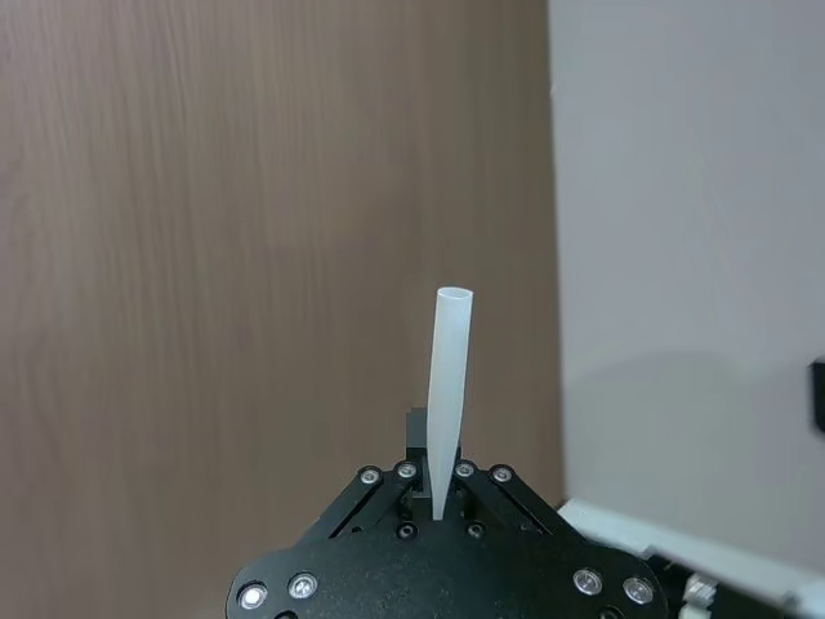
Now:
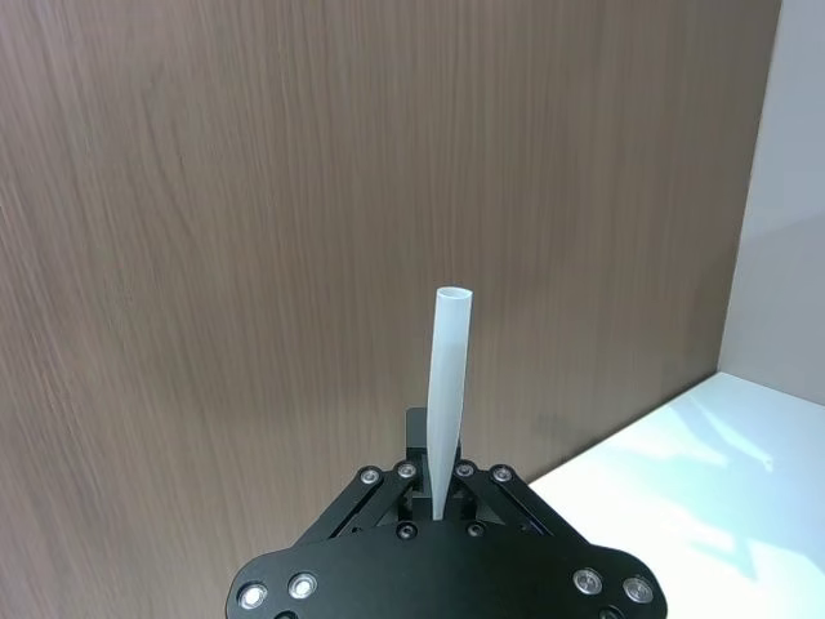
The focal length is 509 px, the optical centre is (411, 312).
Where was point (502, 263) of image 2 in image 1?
[359, 442]
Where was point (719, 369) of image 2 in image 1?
[569, 498]
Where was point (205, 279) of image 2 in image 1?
[80, 504]
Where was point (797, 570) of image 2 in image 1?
out of view
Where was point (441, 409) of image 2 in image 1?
moved
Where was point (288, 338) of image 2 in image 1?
[160, 545]
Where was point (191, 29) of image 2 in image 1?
[79, 299]
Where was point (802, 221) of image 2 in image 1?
[602, 369]
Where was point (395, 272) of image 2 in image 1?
[262, 466]
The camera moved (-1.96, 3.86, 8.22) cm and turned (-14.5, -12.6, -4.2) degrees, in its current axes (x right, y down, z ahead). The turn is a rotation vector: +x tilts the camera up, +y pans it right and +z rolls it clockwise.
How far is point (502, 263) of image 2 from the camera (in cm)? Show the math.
In image 1: (359, 442)
Lens distortion: small
Corrected for the turn = (359, 442) rotated by (14.5, 12.6, 4.2) degrees = (467, 310)
Shift in y = 310 - 263 = 47 px
Pixels from centre = 310 - 312 = -2 px
Depth = (focal length * move down - pixels from centre * move ahead) / shift = (509 * 3.86 - (-2) * 8.22) / 47 = (1964.74 - (-16.44)) / 47 = 1981.18 / 47 = 42.2 cm
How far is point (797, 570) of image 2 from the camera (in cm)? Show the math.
In image 1: out of view, so can't triangulate
Estimated depth ≈ 42.3 cm
